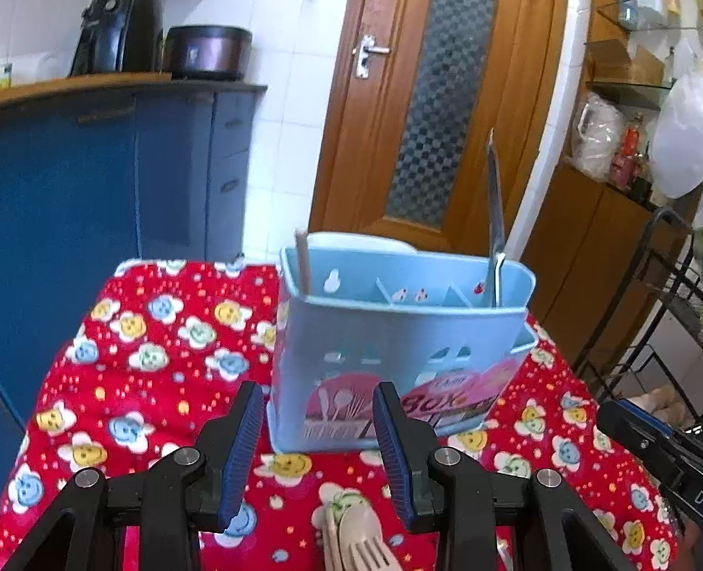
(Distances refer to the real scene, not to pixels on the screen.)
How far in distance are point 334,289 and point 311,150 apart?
1.23m

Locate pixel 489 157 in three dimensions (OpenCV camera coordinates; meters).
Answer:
(0.110, -0.101, 0.245)

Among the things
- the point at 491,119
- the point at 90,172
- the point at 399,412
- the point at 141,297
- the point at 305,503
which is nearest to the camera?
the point at 399,412

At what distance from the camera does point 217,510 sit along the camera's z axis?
5.7 cm

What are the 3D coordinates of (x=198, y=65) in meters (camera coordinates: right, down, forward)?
(-0.471, -0.718, 0.867)

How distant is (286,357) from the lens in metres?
0.18

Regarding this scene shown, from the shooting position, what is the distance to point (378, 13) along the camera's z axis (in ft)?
3.25

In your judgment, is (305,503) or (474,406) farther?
(474,406)

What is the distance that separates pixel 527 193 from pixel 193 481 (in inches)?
60.86

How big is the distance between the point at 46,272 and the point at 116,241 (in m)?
0.21

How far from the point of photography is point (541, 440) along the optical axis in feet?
0.85

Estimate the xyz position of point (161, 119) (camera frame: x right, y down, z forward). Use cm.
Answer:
(-41.6, -38.1, 62.7)

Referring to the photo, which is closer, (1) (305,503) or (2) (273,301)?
(1) (305,503)

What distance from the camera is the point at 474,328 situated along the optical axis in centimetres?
18.9

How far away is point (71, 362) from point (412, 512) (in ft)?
1.04

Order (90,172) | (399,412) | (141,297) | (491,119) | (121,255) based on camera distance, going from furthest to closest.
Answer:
(491,119), (121,255), (90,172), (141,297), (399,412)

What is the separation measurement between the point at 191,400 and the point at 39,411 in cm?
14.2

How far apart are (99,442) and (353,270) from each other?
227 millimetres

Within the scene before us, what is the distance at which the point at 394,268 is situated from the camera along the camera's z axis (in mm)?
231

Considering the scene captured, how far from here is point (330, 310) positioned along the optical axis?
161 millimetres

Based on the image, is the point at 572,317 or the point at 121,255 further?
the point at 572,317

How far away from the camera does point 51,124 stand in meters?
0.32

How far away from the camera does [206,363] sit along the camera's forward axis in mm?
279
